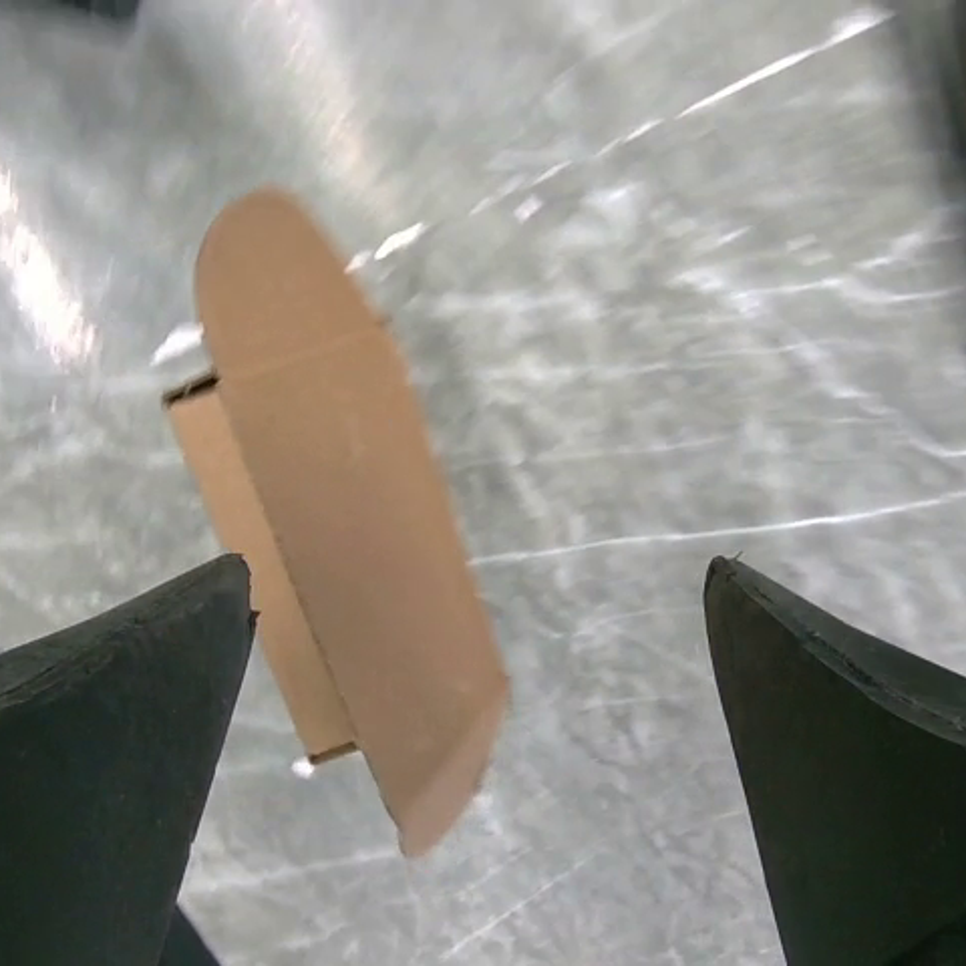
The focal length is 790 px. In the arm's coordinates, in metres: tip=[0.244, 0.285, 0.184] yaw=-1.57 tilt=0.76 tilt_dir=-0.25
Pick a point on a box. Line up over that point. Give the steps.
Box: at (302, 433)
Going straight down, the gripper lands at: (433, 515)
Gap right in the image ≈ -0.032 m
Gap up in the image ≈ 0.024 m
Image right, in the arm's axes = (cos(yaw), sin(yaw)) = (cos(-1.57), sin(-1.57)) = (0.001, -1.000)
Image up, in the arm's axes = (-sin(yaw), cos(yaw)) = (1.000, 0.001)
Move = gap right × image right + gap up × image up = -0.032 × (0.001, -1.000) + 0.024 × (1.000, 0.001) = (0.024, 0.032) m
Target = tip + move = (0.244, 0.285) + (0.024, 0.032) = (0.268, 0.317) m
Distance to move = √(0.024² + 0.032²) = 0.040 m
Lined up before moving (within 0.02 m)? 0.040 ≥ 0.02, so no
